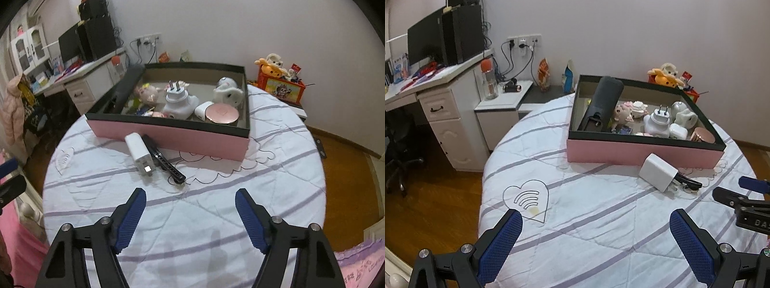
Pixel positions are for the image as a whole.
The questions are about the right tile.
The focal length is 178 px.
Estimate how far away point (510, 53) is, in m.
0.980
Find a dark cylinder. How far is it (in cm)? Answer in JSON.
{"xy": [603, 101], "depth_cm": 28.9}
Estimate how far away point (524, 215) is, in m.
0.203
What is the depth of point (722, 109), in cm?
132.1
